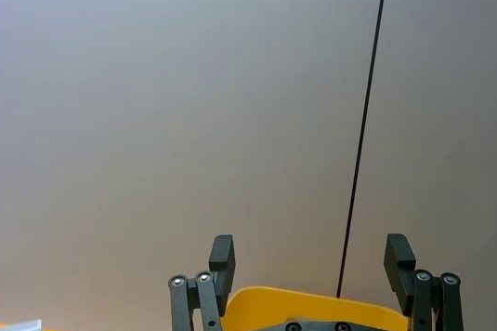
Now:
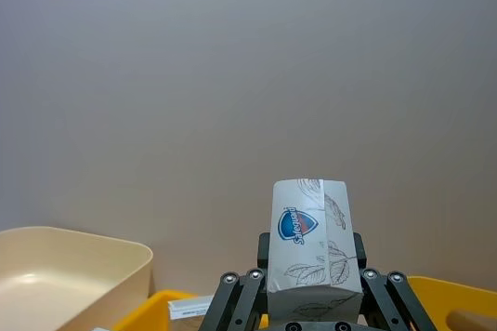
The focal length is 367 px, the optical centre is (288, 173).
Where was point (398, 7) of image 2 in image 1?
[233, 28]
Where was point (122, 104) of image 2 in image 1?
out of view
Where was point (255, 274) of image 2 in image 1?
on the gripper
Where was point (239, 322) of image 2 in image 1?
on the gripper
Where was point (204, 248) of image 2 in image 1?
[38, 269]
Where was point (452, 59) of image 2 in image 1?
[283, 80]
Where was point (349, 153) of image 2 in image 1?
[190, 167]
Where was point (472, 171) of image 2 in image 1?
[303, 184]
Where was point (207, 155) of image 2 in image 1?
[40, 167]
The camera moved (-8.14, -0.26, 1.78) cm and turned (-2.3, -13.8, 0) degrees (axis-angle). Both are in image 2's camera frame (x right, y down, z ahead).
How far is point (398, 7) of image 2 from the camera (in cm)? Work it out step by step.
Same point in image 1: (233, 28)
Lens distortion: small
With the camera's turn undone = (233, 28) rotated by (2.3, 13.8, 0) degrees = (322, 12)
Shift in x = 322 - 398 = -76 px
Pixels from centre = 322 - 288 = 34 px
Depth = (focal length * move right - pixels from centre * move ahead) / shift = (367 * (-8.14) - 34 * 1.78) / (-76) = (-2987.38 - 60.52) / (-76) = -3047.9 / (-76) = 40.1 cm
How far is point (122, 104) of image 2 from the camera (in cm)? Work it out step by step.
Same point in image 1: out of view, so can't triangulate
Depth ≈ 50.4 cm
